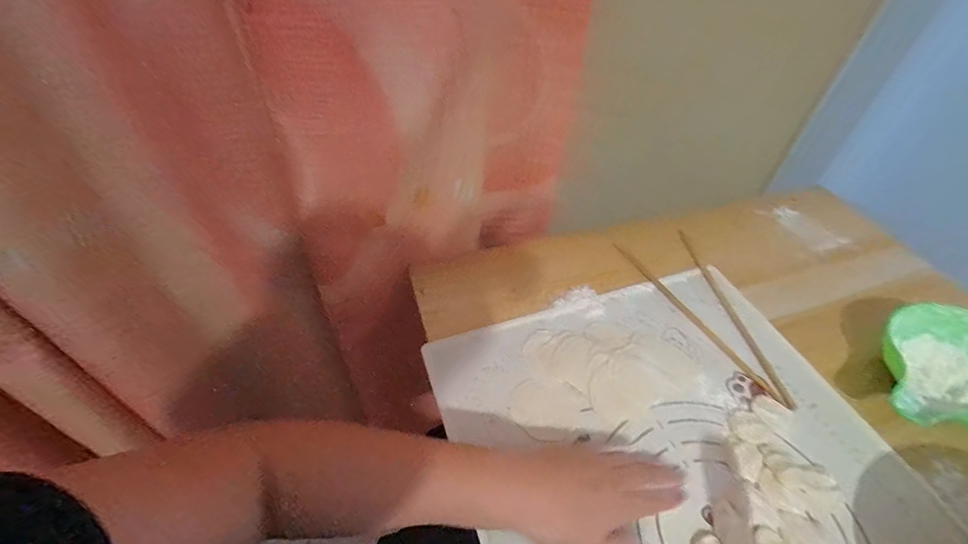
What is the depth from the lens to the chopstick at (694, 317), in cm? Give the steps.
Opposite edges: (613, 244), (779, 398)
Physical size across the view ≈ 27.3 cm
Apparent size = √((779 − 613)² + (398 − 244)²) = 226 px
Focal length ≈ 430 px
Distance from the camera = focal length × physical size ÷ apparent size = 430 × 27.3 ÷ 226 = 51.9 cm
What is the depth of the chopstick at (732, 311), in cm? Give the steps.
Opposite edges: (678, 229), (794, 409)
Physical size across the view ≈ 26.0 cm
Apparent size = √((794 − 678)² + (409 − 229)²) = 214 px
Distance from the camera = focal length × physical size ÷ apparent size = 430 × 26.0 ÷ 214 = 52.2 cm
